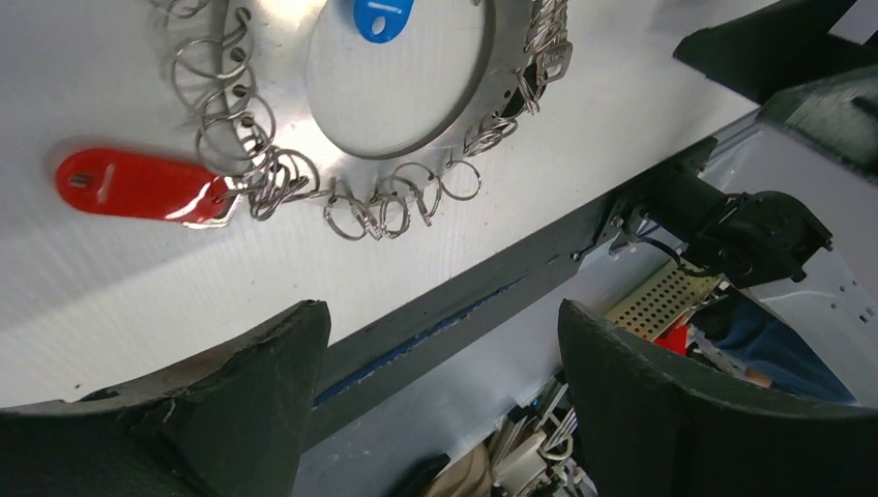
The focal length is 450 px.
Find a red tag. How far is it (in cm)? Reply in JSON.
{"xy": [111, 181], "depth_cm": 13.4}
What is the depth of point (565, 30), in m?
0.230
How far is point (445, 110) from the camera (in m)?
0.216
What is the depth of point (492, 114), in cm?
23.6
